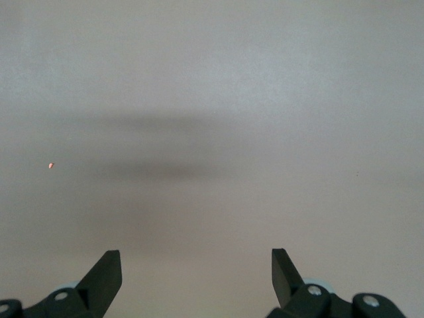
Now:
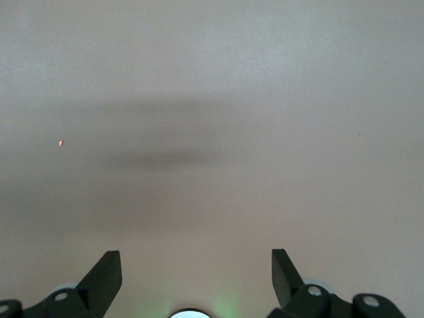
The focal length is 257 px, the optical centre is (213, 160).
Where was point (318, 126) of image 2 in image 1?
[316, 163]
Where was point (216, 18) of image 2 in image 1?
[219, 52]
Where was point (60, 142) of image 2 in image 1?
[50, 165]
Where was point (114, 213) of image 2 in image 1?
[100, 241]
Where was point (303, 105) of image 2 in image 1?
[301, 142]
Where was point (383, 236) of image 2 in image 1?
[380, 280]
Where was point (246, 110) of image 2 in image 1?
[243, 143]
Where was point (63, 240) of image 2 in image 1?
[42, 268]
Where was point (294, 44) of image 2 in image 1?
[294, 81]
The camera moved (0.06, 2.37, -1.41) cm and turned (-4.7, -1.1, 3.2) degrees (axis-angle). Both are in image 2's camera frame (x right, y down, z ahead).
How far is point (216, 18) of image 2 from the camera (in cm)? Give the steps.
Same point in image 1: (219, 52)
Lens distortion: small
With the camera's turn undone = (219, 52) rotated by (4.7, 1.1, -3.2) degrees = (217, 26)
Disparity in y = 26 - 18 = 8 px, too small to triangulate
Estimated depth: about 48.3 cm
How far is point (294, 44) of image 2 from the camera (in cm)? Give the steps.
Same point in image 1: (294, 81)
Lens distortion: small
With the camera's turn undone = (294, 81) rotated by (4.7, 1.1, -3.2) degrees = (297, 52)
Disparity in y = 52 - 44 = 8 px, too small to triangulate
Estimated depth: about 49.4 cm
